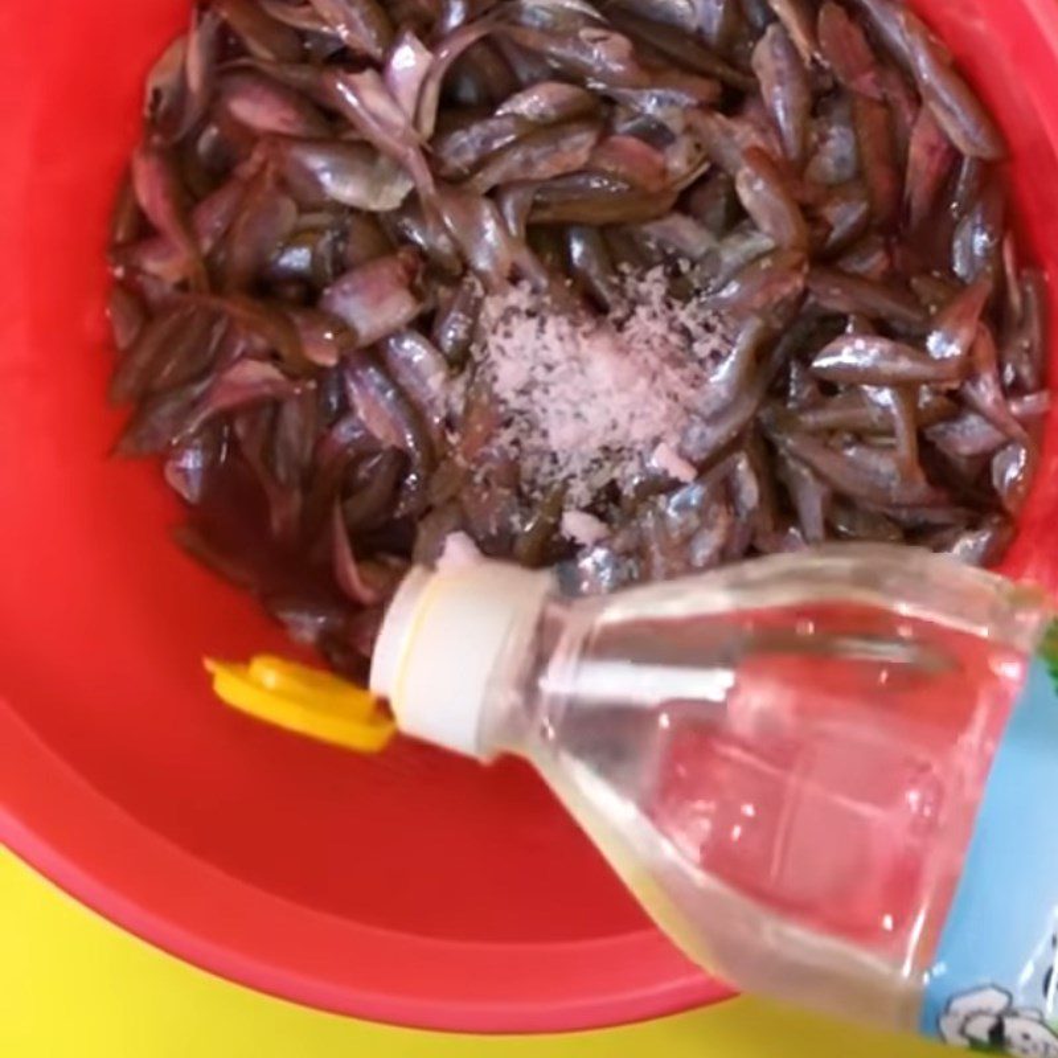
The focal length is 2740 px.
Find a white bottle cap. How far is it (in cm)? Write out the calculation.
Position in the image: (451, 646)
Endpoints: (402, 730), (500, 562)
Size in the image = sqrt((500 - 402)**2 + (730 - 562)**2) = 194 px
Actual size ~ 3.1 cm
Distance from the camera = focal length * actual size / size in the image = 2740 * 3.1 / 194 = 43.8 cm
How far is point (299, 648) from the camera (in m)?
0.542
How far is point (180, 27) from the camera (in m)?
0.538
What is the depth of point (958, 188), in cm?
52.7
